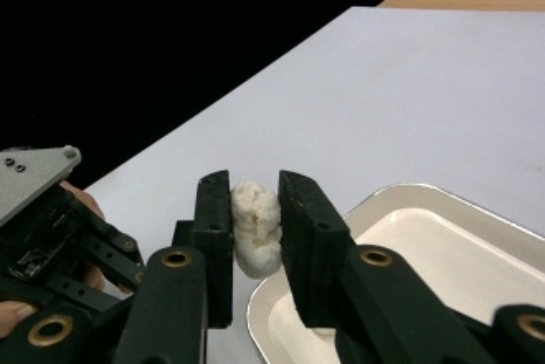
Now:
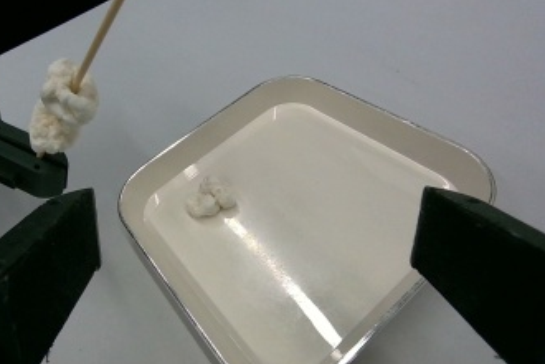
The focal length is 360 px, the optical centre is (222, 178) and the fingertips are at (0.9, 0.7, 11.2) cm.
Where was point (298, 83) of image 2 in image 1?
[418, 190]
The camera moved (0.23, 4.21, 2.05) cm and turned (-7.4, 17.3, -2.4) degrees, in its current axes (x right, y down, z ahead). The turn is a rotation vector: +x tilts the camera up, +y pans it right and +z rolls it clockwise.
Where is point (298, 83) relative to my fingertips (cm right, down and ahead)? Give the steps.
In image 1: (418, 190)
Lens distortion: small
Without the rotation = (418, 190) rotated by (7.4, -17.3, 2.4) degrees = (294, 149)
Shift in y = 149 − 83 = 66 px
Pixels from centre = 149 − 178 = -29 px
Depth = (focal length × move down − pixels from centre × move ahead) ÷ shift = (360 × 4.21 − (-29) × 2.05) ÷ 66 = (1515.6 − (-59.45)) ÷ 66 = 1575.05 ÷ 66 = 23.9 cm
Right of the camera = (x − centre x) × depth ÷ focal length = (298 − 222) × 23.9 ÷ 360 = 5.0 cm
Down from the camera = (y − centre y) × depth ÷ focal length = (83 − 178) × 23.9 ÷ 360 = -6.3 cm
Offset = (right, down, depth) − fingertips = (5.0, -6.3, 23.9) − (0.9, 0.7, 11.2) = (4.1, -7.0, 12.7) cm
Would the fingertips close on that exact spot? no
